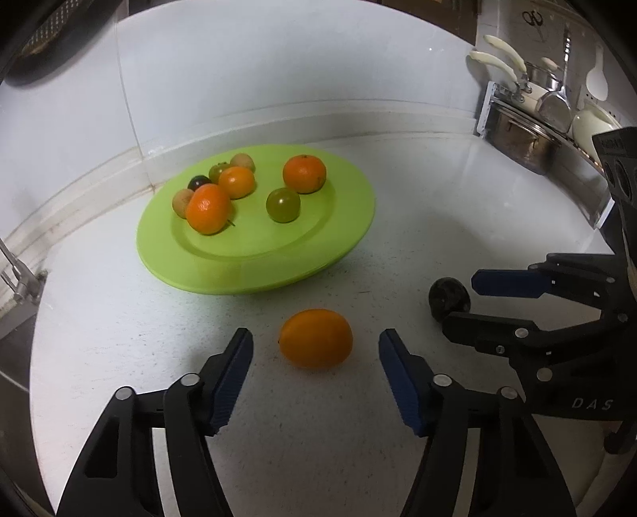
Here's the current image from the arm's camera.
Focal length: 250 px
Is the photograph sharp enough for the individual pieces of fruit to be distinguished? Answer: Yes, the individual pieces of fruit are clearly distinguishable.
Is point (418, 272) nearer to the camera than point (291, 423), or the other way round? Answer: When point (291, 423) and point (418, 272) are compared by distance to the camera, the closer is point (291, 423).
what depth is point (164, 248) at Answer: Point (164, 248) lies at roughly 164 millimeters from the camera.
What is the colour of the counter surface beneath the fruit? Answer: White
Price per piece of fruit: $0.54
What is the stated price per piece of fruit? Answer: The stated price is $0.54 per piece of fruit.
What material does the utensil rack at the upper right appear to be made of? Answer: Shiny metal
Out of the green plate at (318, 247) and the loose orange at (316, 344), which one is the farther away? Answer: Comparing how far the green plate at (318, 247) and the loose orange at (316, 344) are from the camera, the farther is the green plate.
Work out how far point (298, 420) is from the camera's viewpoint. Answer: Point (298, 420) is at a depth of 108 millimeters.
